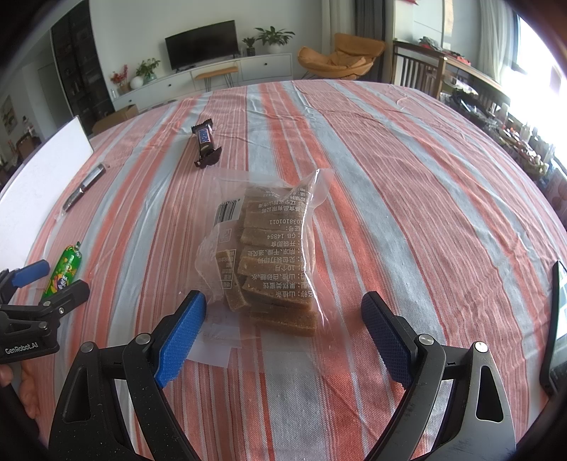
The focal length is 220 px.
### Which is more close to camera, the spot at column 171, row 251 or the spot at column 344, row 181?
The spot at column 171, row 251

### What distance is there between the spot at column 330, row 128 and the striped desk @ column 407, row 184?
~5.1 inches

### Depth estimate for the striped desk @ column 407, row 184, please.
~7.0 inches

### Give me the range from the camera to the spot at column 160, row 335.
~2.8 inches

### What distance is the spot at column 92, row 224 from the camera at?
~7.0 inches

